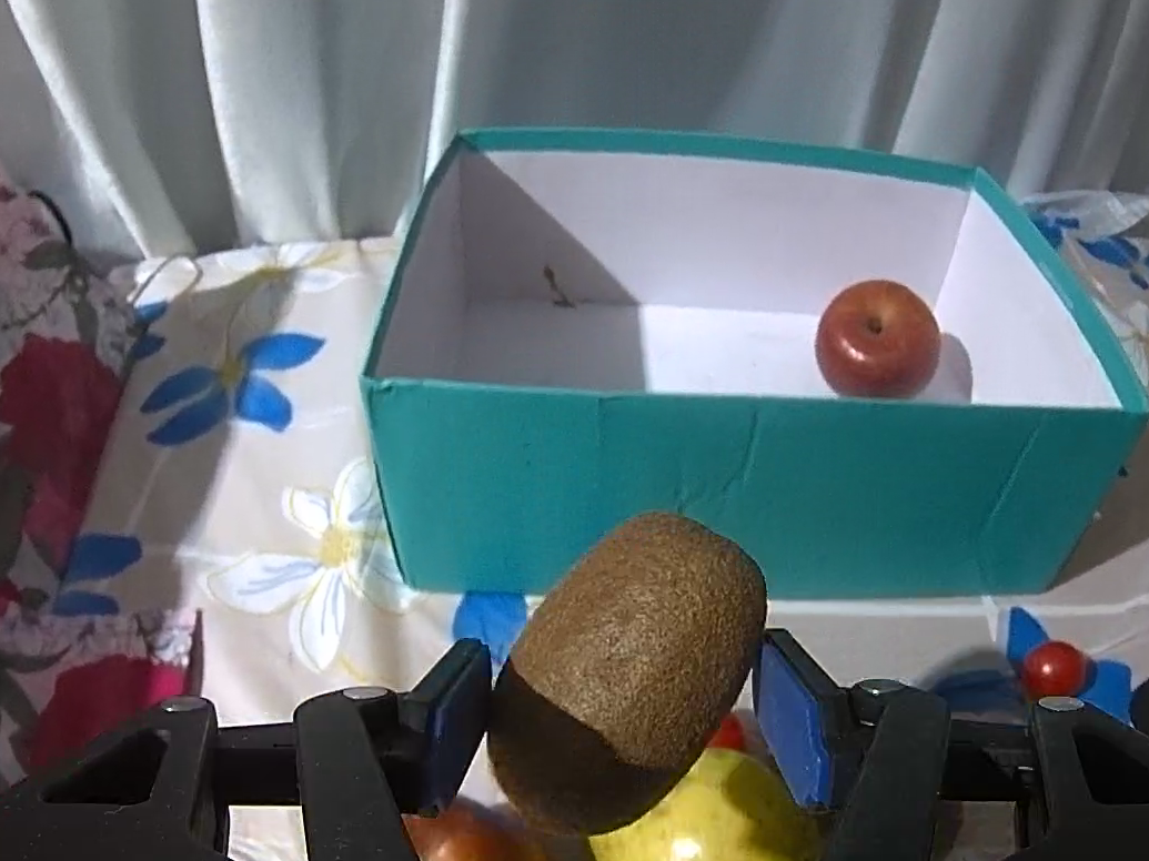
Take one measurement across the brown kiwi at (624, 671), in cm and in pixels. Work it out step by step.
Actual size ≈ 6.0 cm
Endpoints: (526, 819), (716, 534)
Size in pixels = √((716 - 526)² + (819 - 534)²) = 343 px
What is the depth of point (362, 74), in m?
0.439
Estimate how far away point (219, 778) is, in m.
0.085
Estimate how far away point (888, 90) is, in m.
0.543
